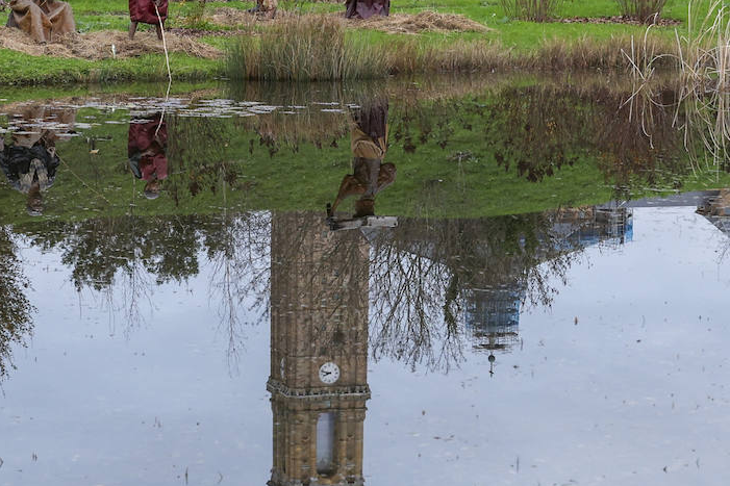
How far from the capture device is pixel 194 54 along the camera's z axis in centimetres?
2430

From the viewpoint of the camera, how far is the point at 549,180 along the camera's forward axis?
15311 millimetres

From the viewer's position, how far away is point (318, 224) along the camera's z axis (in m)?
12.9

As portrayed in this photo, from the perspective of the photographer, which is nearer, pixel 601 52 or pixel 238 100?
pixel 238 100

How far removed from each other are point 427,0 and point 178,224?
19.4m

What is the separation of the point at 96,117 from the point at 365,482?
41.5 feet

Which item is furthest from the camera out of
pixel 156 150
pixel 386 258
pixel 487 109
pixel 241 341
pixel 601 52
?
pixel 601 52

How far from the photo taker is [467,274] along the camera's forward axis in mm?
11386

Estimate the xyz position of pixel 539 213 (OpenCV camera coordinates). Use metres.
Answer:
(1.55, -0.26, 13.64)

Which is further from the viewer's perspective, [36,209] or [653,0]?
[653,0]

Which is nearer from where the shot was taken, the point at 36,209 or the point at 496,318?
the point at 496,318

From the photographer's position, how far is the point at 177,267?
11395mm

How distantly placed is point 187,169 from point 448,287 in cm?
535

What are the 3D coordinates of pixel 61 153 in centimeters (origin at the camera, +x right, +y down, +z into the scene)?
(-319, -94, 1620)

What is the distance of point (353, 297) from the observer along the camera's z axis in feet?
35.0

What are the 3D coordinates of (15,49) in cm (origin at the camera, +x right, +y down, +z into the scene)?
(-525, -290, 2308)

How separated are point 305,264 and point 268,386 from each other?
2734 millimetres

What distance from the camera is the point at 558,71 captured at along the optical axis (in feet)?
85.5

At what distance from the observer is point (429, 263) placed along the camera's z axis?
11.6 meters

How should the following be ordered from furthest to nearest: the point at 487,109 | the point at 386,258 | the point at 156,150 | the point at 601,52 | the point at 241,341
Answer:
the point at 601,52
the point at 487,109
the point at 156,150
the point at 386,258
the point at 241,341

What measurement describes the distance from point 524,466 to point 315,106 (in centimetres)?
1378

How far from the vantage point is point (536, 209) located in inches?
544

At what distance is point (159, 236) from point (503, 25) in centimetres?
1657
